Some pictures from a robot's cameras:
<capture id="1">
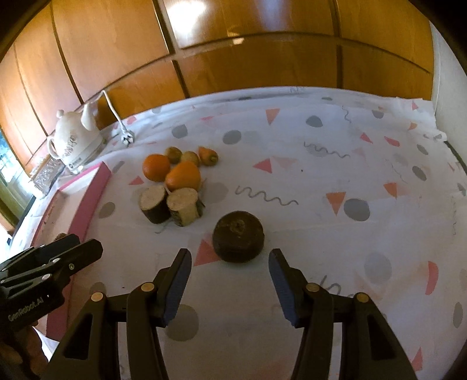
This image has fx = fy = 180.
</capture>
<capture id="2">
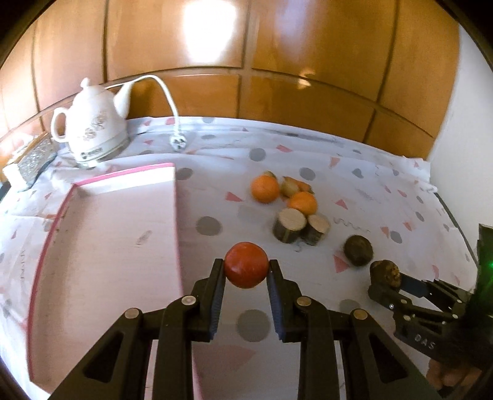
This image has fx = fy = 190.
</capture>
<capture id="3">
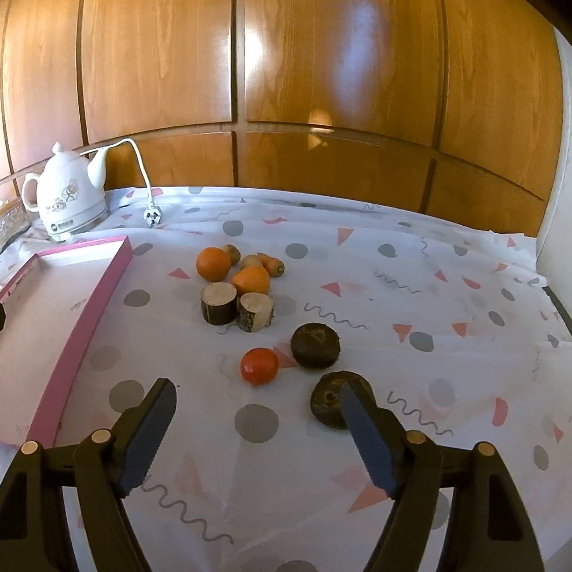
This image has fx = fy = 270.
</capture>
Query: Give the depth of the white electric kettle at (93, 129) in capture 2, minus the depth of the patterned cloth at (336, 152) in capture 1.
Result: 5.3 cm.
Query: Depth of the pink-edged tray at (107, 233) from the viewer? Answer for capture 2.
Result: About 19.2 cm.
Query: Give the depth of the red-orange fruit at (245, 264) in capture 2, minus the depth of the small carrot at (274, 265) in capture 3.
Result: -20.2 cm.
